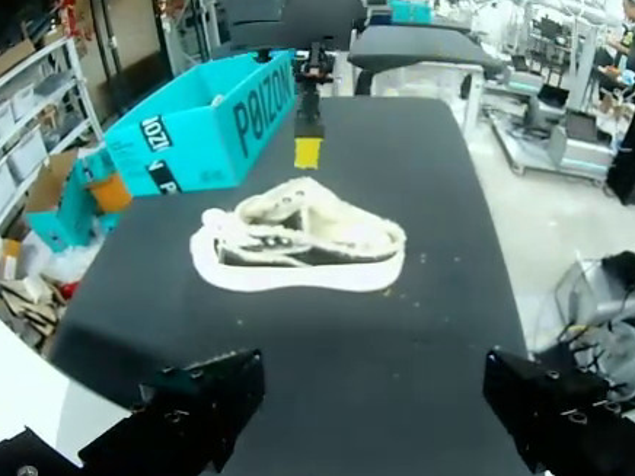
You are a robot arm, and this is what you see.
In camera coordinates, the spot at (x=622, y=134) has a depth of 49.3 in.
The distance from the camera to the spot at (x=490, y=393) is 3.4 in.
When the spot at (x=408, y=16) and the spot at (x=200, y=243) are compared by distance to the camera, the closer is the spot at (x=200, y=243).
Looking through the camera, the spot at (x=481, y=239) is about 14.5 in away.
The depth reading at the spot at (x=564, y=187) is 57.3 in.
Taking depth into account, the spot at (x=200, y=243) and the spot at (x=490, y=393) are 13.8 in apart.
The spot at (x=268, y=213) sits 13.8 in from the camera.
